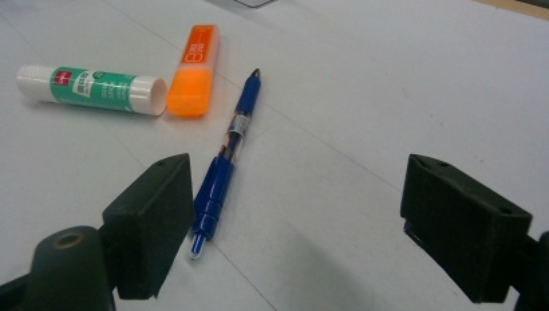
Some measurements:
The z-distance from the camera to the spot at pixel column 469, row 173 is 17 centimetres.
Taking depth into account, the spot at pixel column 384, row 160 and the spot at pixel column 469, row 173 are 5 centimetres apart.
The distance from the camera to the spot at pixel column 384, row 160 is 18 centimetres.
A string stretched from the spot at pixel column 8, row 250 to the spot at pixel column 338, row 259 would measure 16 centimetres.
